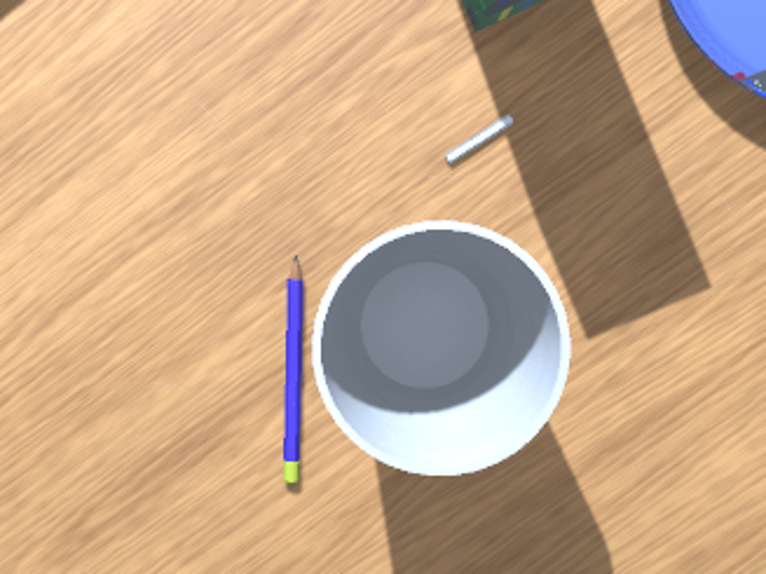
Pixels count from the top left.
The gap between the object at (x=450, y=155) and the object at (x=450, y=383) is 4.1 cm.
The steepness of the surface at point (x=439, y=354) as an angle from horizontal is 0 degrees.
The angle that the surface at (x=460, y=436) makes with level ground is 83 degrees.
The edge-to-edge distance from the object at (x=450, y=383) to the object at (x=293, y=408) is 2.3 cm.
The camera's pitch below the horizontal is 87 degrees.
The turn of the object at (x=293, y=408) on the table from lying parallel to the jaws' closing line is 90 degrees.
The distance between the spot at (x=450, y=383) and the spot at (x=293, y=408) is 7.1 cm.
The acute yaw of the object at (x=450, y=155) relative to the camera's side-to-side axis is 32 degrees.
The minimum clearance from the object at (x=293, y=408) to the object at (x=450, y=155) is 7.9 cm.
